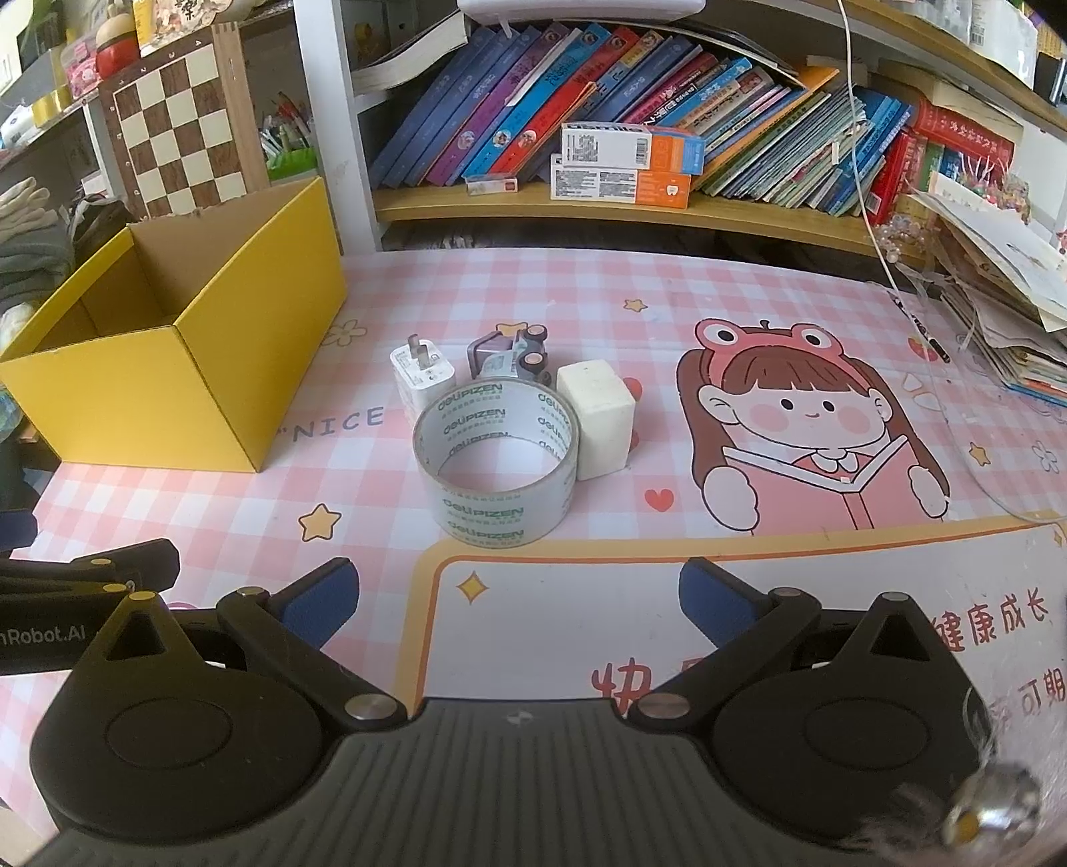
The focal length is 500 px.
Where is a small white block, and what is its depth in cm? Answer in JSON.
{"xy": [601, 401], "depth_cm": 24.7}
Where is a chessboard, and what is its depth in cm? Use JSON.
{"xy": [183, 131], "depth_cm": 29.8}
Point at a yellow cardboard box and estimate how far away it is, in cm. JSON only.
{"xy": [175, 347], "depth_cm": 21.3}
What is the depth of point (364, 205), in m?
0.458
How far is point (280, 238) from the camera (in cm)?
29.7
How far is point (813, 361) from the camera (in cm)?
34.9
